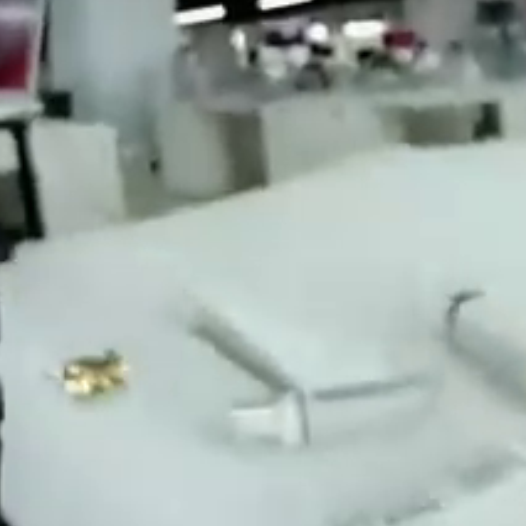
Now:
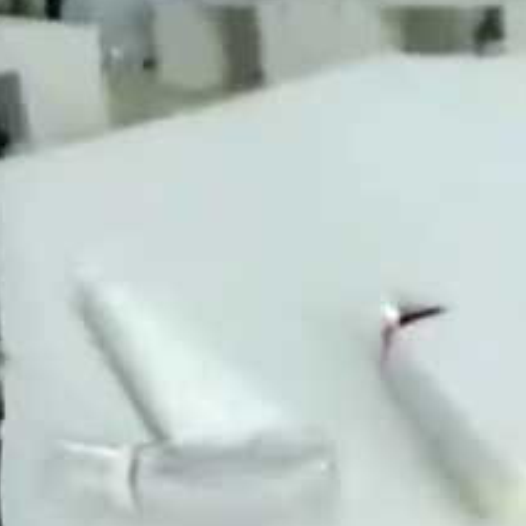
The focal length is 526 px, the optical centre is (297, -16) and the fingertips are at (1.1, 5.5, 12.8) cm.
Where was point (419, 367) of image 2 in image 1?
[478, 325]
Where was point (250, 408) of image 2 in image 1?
[351, 366]
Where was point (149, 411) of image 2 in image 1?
[272, 378]
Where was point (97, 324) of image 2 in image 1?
[210, 330]
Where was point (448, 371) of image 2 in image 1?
[499, 319]
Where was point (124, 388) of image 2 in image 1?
[244, 368]
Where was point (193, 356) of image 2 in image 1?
[299, 342]
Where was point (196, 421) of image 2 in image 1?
[314, 376]
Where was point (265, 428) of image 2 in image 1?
[366, 377]
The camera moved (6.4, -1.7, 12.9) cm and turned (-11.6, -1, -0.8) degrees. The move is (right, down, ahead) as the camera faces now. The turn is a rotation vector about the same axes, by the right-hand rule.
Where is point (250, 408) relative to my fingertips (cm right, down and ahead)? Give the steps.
In image 1: (351, 366)
Lens distortion: large, but it mostly cancels out here
With the camera's turn undone = (351, 366) rotated by (11.6, 1, 0.8) degrees = (350, 224)
Shift in y = 224 - 408 = -184 px
Pixels from centre = 224 - (-16) = 240 px
Depth = (focal length * move down - pixels from centre * move ahead) / shift = (526 * (-1.7) - 240 * 12.9) / (-184) = (-894.2 - 3096) / (-184) = -3990.2 / (-184) = 21.7 cm
Right of the camera: about -2.6 cm
Down from the camera: about 23.2 cm
Offset = (right, down, depth) - fingertips = (-2.6, 23.2, 21.7) - (1.1, 5.5, 12.8) = (-3.7, 17.7, 8.9) cm
Between the fingers? no
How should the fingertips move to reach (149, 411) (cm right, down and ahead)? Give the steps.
In image 1: (272, 378)
Lens distortion: too large to triangulate
Depth by eye: about 19.6 cm
Right of the camera: about -7.6 cm
Down from the camera: about 22.0 cm
Offset = (right, down, depth) - fingertips = (-7.6, 22.0, 19.6) - (1.1, 5.5, 12.8) = (-8.7, 16.5, 6.8) cm
Between the fingers? no
